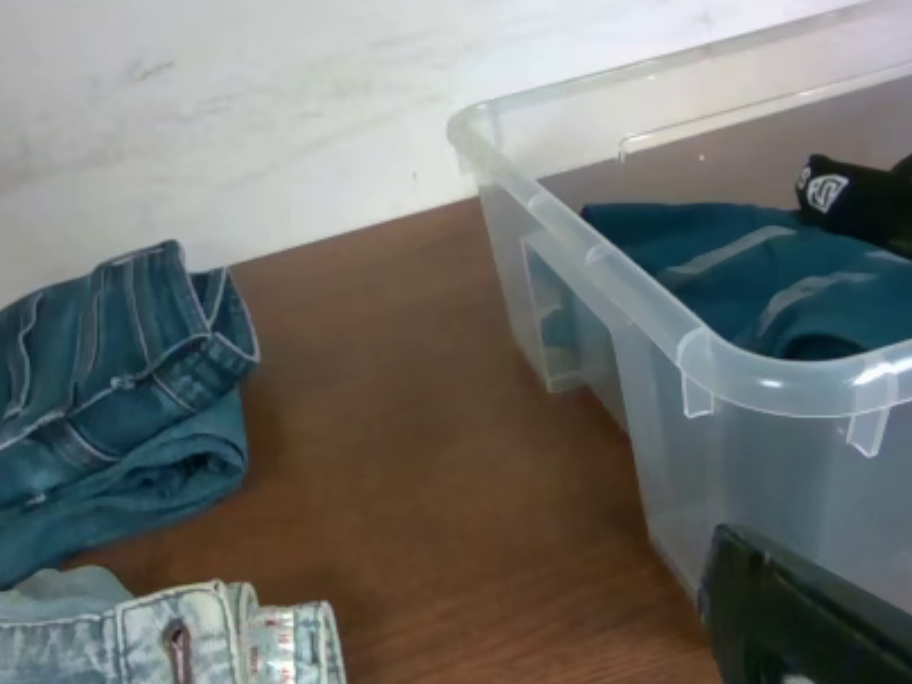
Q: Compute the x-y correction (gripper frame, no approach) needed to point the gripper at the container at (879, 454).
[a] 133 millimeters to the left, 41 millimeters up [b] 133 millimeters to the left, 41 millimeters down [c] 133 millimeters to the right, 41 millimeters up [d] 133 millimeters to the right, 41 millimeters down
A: d
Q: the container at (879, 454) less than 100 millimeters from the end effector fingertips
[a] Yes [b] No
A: b
